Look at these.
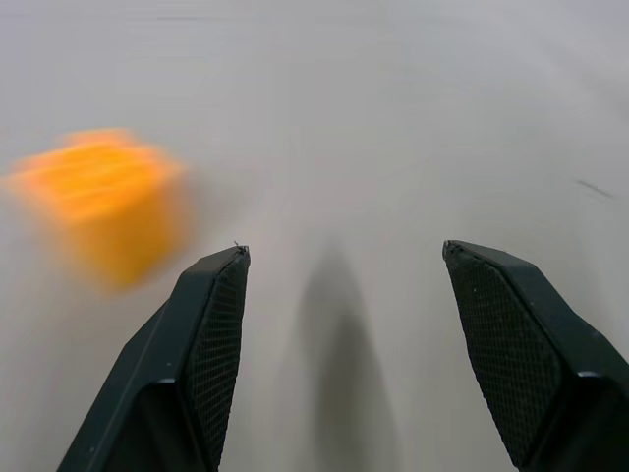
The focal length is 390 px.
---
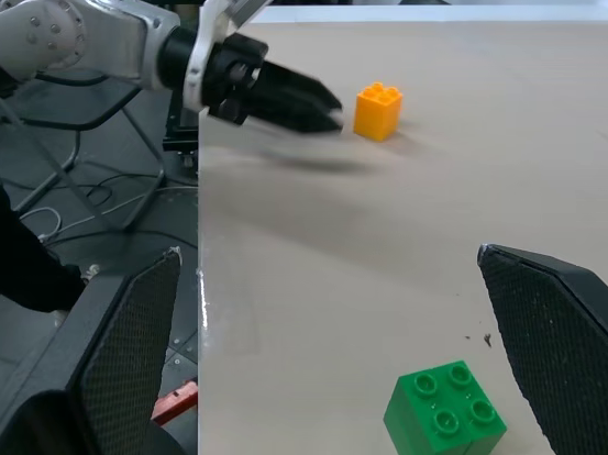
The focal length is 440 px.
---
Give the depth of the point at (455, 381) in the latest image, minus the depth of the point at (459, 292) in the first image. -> 8.1 centimetres.
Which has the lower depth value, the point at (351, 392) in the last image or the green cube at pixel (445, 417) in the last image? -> The green cube at pixel (445, 417) in the last image.
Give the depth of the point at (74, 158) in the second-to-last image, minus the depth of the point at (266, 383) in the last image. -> -8.9 centimetres.
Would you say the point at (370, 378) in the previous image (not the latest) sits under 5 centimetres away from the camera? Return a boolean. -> False
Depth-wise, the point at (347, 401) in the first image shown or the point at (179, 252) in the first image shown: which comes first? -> The point at (347, 401) in the first image shown.
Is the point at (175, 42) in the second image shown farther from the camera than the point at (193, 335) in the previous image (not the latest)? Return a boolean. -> True
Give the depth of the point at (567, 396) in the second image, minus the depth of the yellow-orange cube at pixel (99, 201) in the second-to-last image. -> -3.9 centimetres.
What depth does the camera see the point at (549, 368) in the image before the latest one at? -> 5.9 centimetres.
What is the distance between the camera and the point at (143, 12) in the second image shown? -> 30.0 centimetres.
